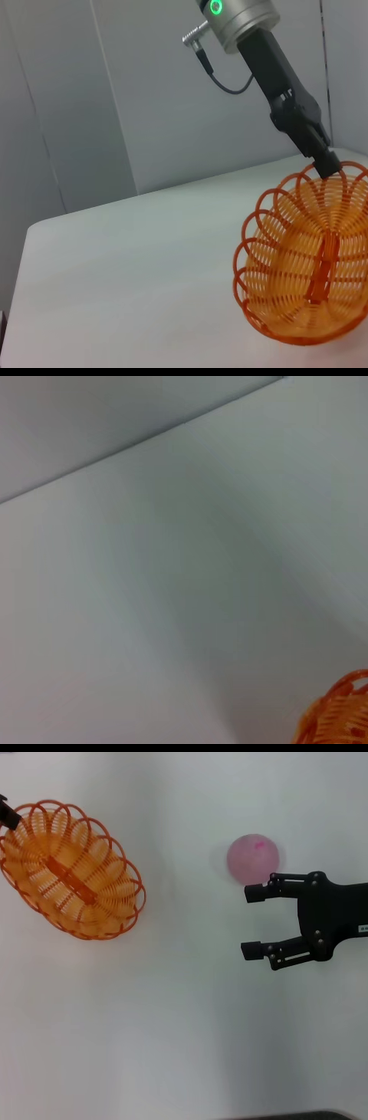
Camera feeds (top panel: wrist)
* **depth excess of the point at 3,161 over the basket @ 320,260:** 72.8cm.
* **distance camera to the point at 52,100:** 111.1cm.
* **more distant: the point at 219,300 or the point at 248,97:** The point at 248,97.
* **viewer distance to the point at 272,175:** 80.9cm.
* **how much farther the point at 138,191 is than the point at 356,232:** 45.6cm.
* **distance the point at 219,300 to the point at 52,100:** 78.8cm.
